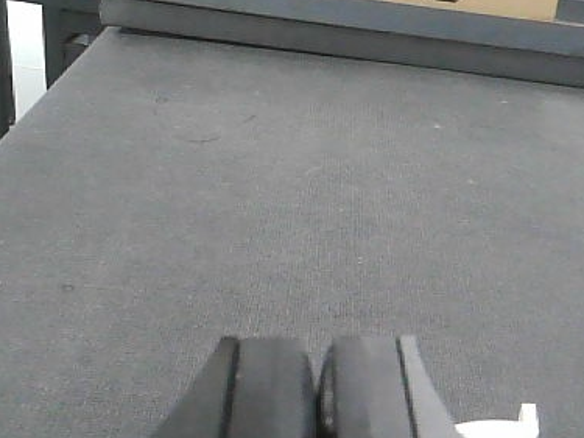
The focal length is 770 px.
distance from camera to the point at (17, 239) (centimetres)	57.3
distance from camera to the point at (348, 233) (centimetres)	62.0
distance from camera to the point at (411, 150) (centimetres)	75.8
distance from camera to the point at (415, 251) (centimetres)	60.7
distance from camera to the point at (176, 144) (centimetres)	72.4
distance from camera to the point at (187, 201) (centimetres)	63.7
